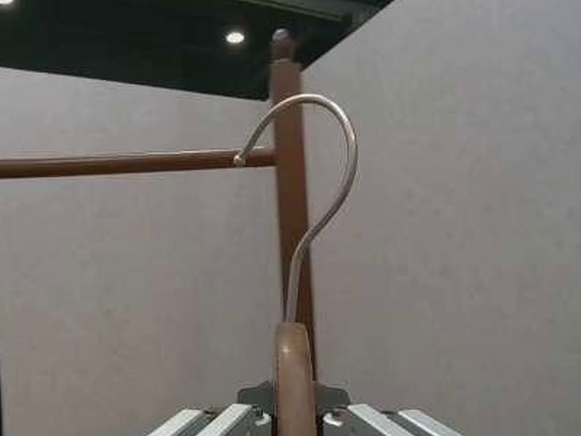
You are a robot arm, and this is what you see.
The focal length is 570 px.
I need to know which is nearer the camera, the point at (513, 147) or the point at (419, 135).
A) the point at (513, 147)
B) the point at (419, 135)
A
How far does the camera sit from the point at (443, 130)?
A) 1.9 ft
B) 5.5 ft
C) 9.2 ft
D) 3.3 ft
B
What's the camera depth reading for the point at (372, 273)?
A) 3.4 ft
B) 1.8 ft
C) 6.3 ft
C
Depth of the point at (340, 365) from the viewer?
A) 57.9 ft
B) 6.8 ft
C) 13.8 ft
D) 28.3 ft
B
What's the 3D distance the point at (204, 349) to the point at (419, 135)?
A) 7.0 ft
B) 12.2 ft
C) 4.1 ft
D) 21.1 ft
C
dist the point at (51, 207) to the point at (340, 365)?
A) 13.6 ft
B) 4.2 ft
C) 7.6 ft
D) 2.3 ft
B
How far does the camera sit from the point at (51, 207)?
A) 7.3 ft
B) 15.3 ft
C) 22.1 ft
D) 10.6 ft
A
